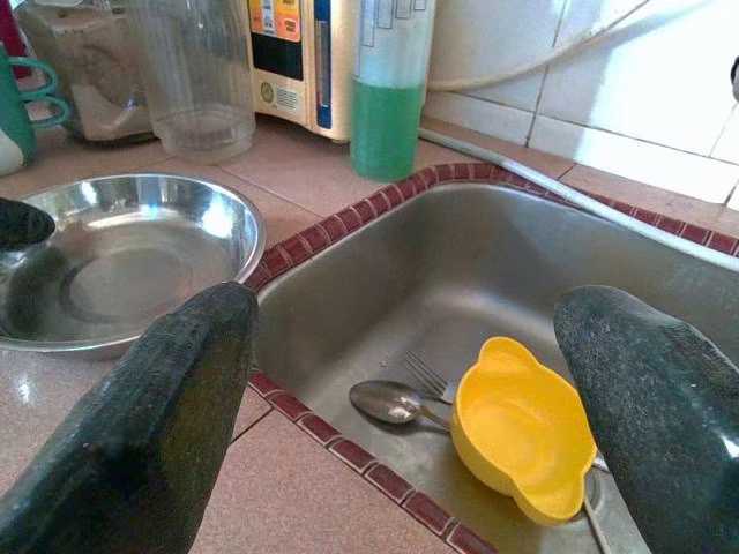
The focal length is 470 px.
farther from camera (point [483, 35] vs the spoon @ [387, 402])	point [483, 35]
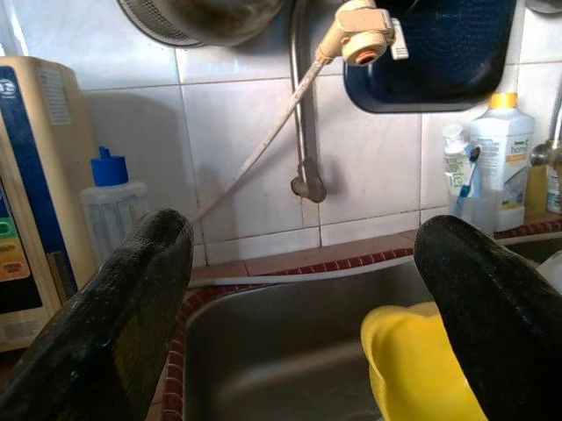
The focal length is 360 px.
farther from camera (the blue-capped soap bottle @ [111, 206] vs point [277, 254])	point [277, 254]
